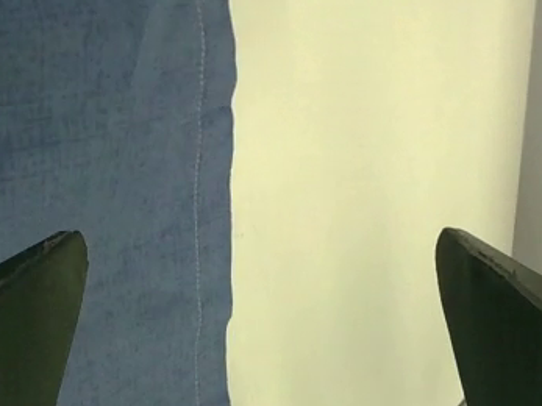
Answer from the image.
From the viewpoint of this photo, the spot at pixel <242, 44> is 263 millimetres away.
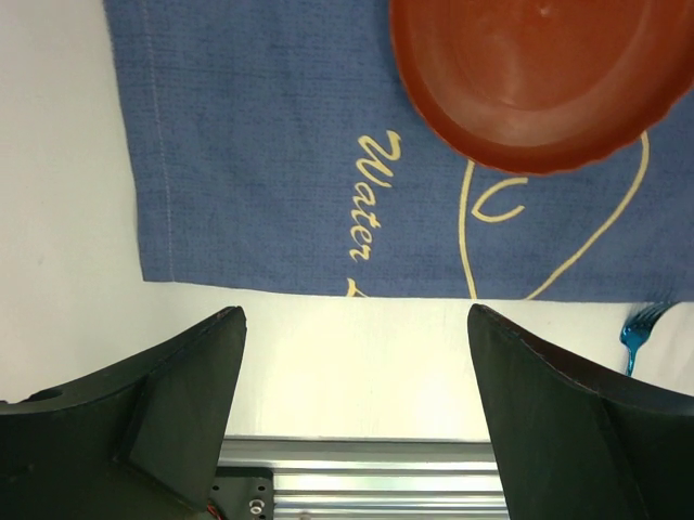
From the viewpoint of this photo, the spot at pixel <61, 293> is 290 millimetres away.
